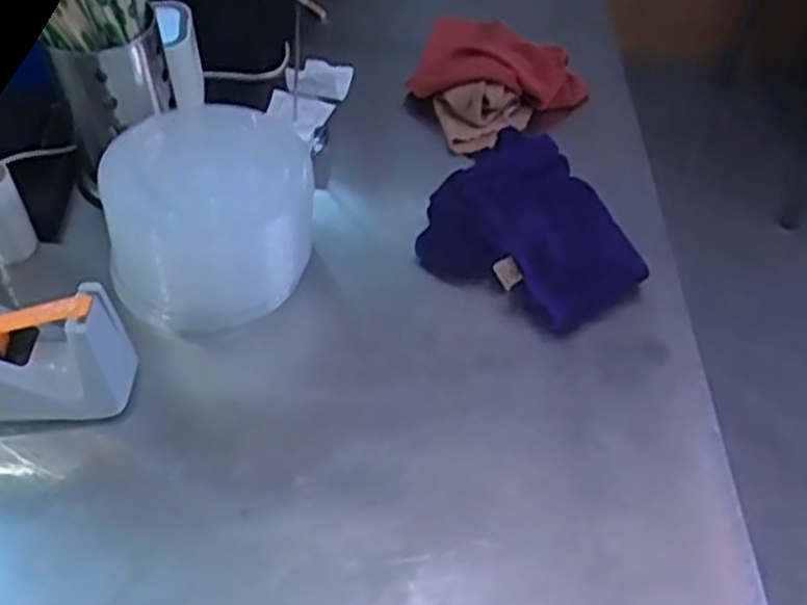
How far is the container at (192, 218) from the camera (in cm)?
69.0
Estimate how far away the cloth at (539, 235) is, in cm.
74.6
